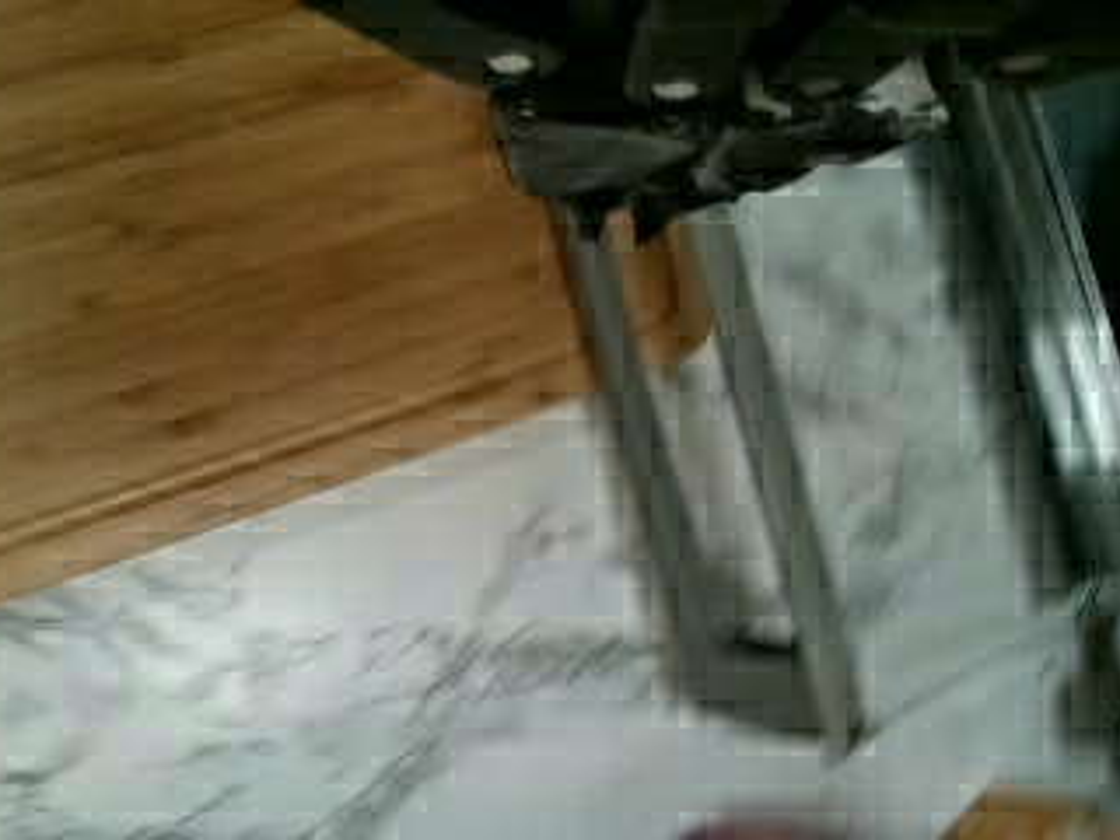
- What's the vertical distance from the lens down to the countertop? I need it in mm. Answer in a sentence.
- It's 402mm up.
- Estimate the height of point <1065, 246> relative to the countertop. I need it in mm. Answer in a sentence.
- It's 48mm up.
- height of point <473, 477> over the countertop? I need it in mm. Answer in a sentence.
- Its height is 0mm.
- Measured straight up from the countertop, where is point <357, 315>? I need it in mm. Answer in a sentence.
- It's 18mm up.
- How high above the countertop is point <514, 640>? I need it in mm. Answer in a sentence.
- It's 0mm up.
